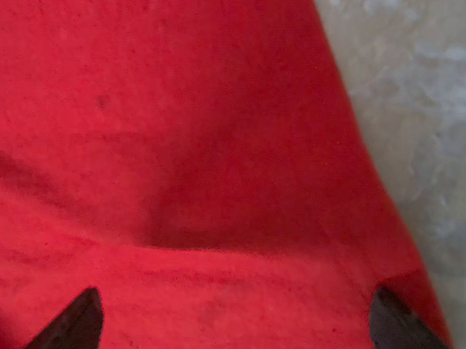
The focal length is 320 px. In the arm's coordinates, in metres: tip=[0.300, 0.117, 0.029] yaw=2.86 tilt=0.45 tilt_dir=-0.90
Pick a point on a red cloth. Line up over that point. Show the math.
Red cloth: at (64, 64)
Going straight down, the gripper lands at: (251, 281)
Error right in the image: about -0.065 m
Error up in the image: about 0.068 m
Image right, in the arm's axes = (cos(yaw), sin(yaw)) = (cos(2.86), sin(2.86)) = (-0.961, 0.278)
Image up, in the arm's axes = (-sin(yaw), cos(yaw)) = (-0.278, -0.961)
Move = error right * image right + error up * image up = -0.065 * (-0.961, 0.278) + 0.068 * (-0.278, -0.961) = (0.044, -0.083) m
Target = tip + move = (0.300, 0.117) + (0.044, -0.083) = (0.344, 0.034) m
Length of the move = sqrt(0.044^2 + (-0.083)^2) = 0.094 m
Already lined up (within 0.02 m)? 0.094 >= 0.02, so no
